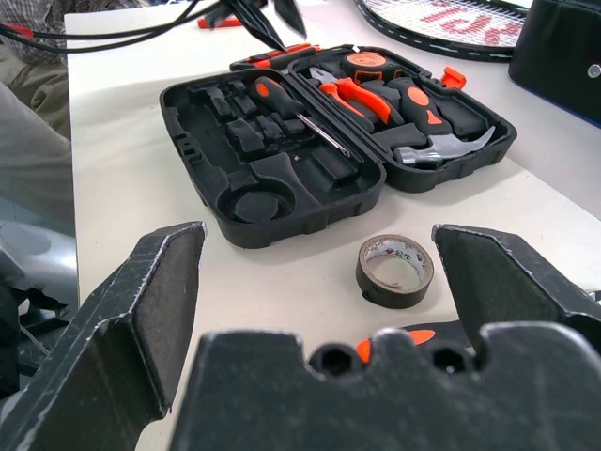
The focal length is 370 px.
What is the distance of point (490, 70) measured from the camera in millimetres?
515

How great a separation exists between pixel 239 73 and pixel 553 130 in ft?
1.159

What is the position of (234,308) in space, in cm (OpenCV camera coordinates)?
(-4.0, 5.6, 23.8)

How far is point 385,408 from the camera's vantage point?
4.2cm

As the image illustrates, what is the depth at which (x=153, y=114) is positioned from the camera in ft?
1.344

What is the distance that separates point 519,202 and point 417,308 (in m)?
0.152

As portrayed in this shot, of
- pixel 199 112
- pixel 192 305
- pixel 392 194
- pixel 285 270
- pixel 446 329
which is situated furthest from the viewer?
pixel 199 112

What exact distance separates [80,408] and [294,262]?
0.213m

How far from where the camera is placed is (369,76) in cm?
42.6

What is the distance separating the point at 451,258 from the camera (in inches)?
3.76

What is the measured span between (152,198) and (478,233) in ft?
0.927

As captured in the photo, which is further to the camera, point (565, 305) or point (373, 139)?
point (373, 139)

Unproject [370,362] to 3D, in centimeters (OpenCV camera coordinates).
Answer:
(1.0, 1.9, 4.9)

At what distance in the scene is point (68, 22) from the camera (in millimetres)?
629

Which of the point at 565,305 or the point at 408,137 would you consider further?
the point at 408,137

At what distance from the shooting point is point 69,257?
1.533 feet

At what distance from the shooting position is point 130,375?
0.202ft

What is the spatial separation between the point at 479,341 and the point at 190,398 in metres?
0.039

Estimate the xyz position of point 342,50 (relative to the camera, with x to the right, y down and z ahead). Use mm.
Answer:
(57, -214, 465)

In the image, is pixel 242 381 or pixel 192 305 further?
pixel 192 305

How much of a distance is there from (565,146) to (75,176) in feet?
1.576

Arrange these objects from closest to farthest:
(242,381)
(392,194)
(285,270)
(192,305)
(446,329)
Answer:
1. (242,381)
2. (192,305)
3. (446,329)
4. (285,270)
5. (392,194)

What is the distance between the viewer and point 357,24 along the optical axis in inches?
24.92
